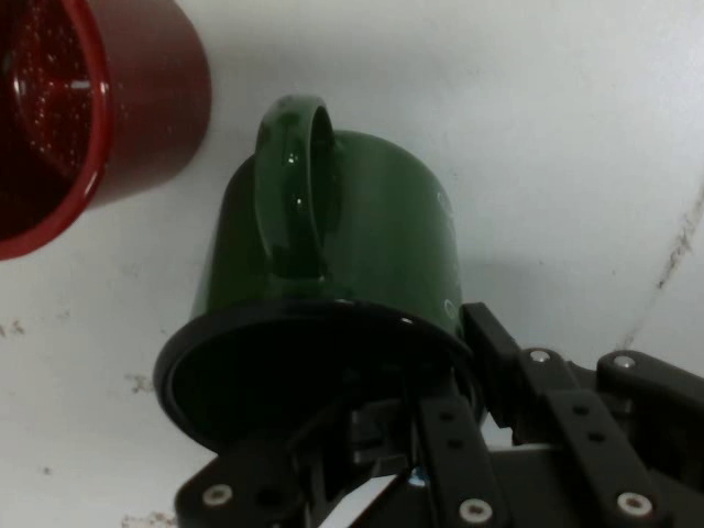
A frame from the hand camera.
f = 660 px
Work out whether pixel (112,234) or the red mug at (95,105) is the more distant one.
pixel (112,234)
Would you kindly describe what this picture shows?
A black robotic gripper is at a green mug with a dark rim lying on its side on a scuffed white surface, with part of a red mug nearby.
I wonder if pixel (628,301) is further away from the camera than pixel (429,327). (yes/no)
yes
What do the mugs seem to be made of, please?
Enamel-coated metal
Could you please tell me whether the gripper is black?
Yes, it is.
